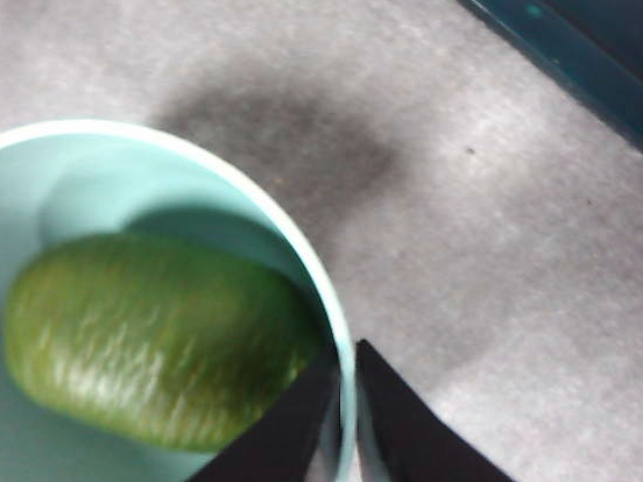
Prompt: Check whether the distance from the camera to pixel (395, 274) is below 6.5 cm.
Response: No.

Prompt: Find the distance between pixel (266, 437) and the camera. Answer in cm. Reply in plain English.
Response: The estimated depth of pixel (266, 437) from the camera is 8 cm.

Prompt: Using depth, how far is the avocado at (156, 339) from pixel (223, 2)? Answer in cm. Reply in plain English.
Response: The avocado at (156, 339) and pixel (223, 2) sit about 10 cm from each other.

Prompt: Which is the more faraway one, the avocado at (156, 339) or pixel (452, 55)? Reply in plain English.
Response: Of the avocado at (156, 339) and pixel (452, 55), the one with the larger depth is pixel (452, 55).

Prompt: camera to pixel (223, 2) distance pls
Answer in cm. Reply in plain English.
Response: The distance from the camera to pixel (223, 2) is 15 cm.

